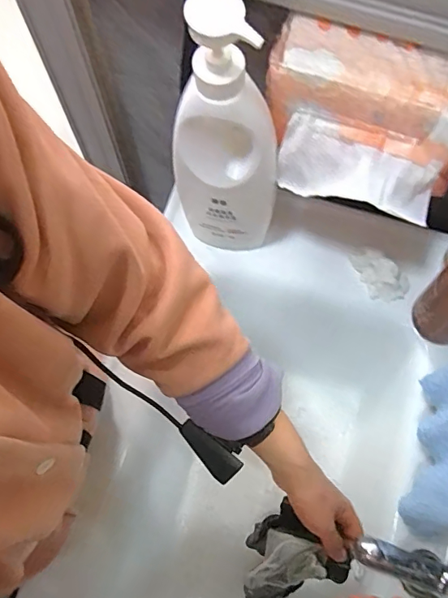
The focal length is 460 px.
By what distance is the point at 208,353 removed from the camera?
37.1cm

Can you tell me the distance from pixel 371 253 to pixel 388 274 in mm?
36

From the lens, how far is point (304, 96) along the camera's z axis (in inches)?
20.65

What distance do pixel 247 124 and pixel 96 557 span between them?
20.29 inches

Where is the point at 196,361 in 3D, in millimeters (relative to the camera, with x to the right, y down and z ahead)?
(-21, 56, 376)

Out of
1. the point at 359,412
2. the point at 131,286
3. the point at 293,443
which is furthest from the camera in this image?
the point at 359,412

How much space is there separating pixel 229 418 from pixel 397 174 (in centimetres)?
30.9

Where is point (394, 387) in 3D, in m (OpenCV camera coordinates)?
(0.252, 0.135, 0.646)

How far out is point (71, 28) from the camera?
633 mm

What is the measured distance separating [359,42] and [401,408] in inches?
17.32

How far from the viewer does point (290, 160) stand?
55.8 cm

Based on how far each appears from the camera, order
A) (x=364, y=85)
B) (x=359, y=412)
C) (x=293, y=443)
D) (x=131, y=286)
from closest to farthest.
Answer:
(x=131, y=286) < (x=293, y=443) < (x=364, y=85) < (x=359, y=412)

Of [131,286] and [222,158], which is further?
[222,158]

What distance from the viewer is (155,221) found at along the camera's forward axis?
1.214 ft

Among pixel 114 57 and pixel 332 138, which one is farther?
pixel 114 57

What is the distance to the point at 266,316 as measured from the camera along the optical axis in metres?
0.68

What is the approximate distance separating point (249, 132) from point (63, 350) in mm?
294

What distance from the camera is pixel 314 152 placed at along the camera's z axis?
548 mm

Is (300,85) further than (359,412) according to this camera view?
No

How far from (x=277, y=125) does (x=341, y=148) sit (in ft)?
0.24

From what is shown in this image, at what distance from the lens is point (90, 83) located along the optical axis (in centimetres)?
68.5

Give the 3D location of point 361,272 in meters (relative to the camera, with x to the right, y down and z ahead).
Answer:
(0.188, -0.025, 0.635)

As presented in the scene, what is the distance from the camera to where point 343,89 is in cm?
50.0
